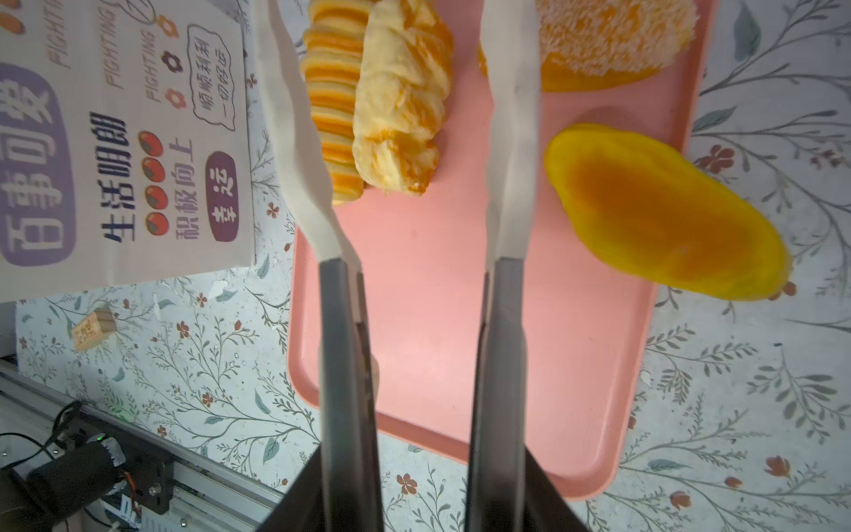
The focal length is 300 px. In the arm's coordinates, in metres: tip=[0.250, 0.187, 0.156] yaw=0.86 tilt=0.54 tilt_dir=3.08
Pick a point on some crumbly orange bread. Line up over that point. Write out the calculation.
Crumbly orange bread: at (406, 65)
Where the gripper would land: (419, 428)
Offset right in the image ≈ -0.035 m
Offset up in the image ≈ 0.152 m
Image right, in the arm's axes = (cos(yaw), sin(yaw)) = (cos(0.86), sin(0.86)) = (0.652, 0.758)
Image up, in the arm's axes = (-sin(yaw), cos(yaw)) = (-0.758, 0.652)
Move = offset right × image right + offset up × image up = -0.035 × (0.652, 0.758) + 0.152 × (-0.758, 0.652) = (-0.138, 0.073) m
New position = tip + move = (0.250, 0.187) + (-0.138, 0.073) = (0.112, 0.260) m
Distance to move = √((-0.138)² + 0.073²) = 0.156 m
Already lined up (within 0.02 m)? 0.156 ≥ 0.02, so no
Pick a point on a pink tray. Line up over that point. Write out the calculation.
Pink tray: at (418, 239)
Where the gripper would land: (419, 428)
Offset right in the image ≈ -0.049 m
Offset up in the image ≈ 0.059 m
Image right, in the arm's axes = (cos(yaw), sin(yaw)) = (cos(0.86), sin(0.86)) = (0.652, 0.758)
Image up, in the arm's axes = (-sin(yaw), cos(yaw)) = (-0.758, 0.652)
Move = offset right × image right + offset up × image up = -0.049 × (0.652, 0.758) + 0.059 × (-0.758, 0.652) = (-0.077, 0.001) m
New position = tip + move = (0.250, 0.187) + (-0.077, 0.001) = (0.173, 0.188) m
Distance to move = √((-0.077)² + 0.001²) = 0.077 m
Already lined up (within 0.02 m)? 0.077 ≥ 0.02, so no
